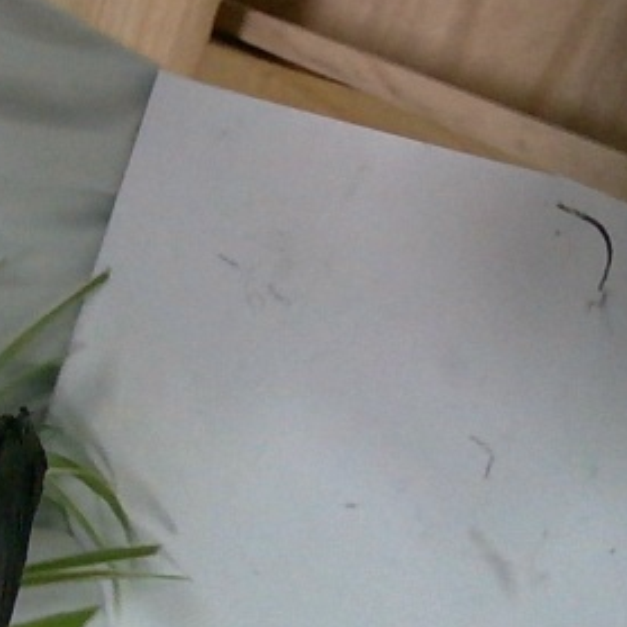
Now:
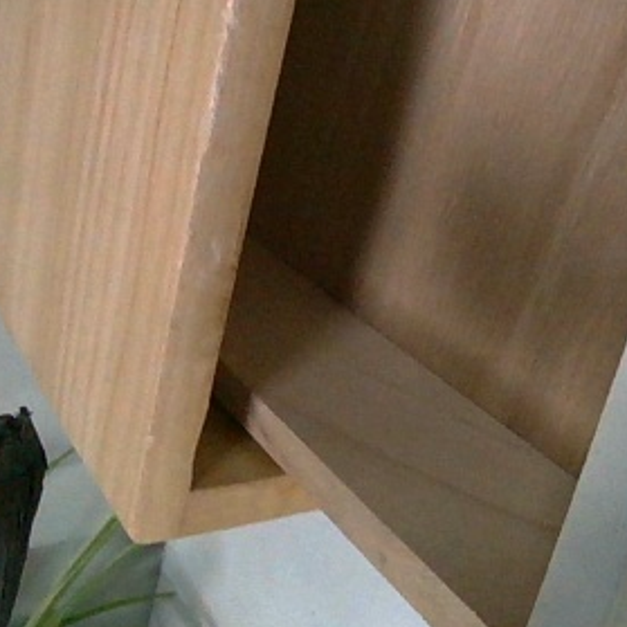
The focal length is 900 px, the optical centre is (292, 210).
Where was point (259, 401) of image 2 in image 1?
[255, 13]
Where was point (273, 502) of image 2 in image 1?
[257, 79]
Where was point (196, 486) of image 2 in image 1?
[210, 43]
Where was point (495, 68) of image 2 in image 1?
out of view
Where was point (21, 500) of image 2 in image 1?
on the gripper
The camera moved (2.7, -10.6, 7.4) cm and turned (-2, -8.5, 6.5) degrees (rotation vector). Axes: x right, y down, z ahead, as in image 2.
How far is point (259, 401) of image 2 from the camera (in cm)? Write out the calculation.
In image 1: (255, 13)
Lens distortion: small
Without the rotation = (255, 13) rotated by (2, 8.5, -6.5) degrees = (365, -23)
Disparity in y = -23 - 401 = -424 px
Pixels from centre = -23 - 210 = -233 px
Depth = (focal length * move down - pixels from centre * move ahead) / disparity = (900 * (-10.6) - (-233) * 7.4) / (-424) = (-9540 - (-1724.2)) / (-424) = -7815.8 / (-424) = 18.4 cm
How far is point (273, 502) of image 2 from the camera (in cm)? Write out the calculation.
In image 1: (257, 79)
Lens distortion: small
Without the rotation = (257, 79) rotated by (2, 8.5, -6.5) degrees = (374, 43)
Disparity in y = 43 - 502 = -459 px
Pixels from centre = 43 - 210 = -167 px
Depth = (focal length * move down - pixels from centre * move ahead) / disparity = (900 * (-10.6) - (-167) * 7.4) / (-459) = (-9540 - (-1235.8)) / (-459) = -8304.2 / (-459) = 18.1 cm
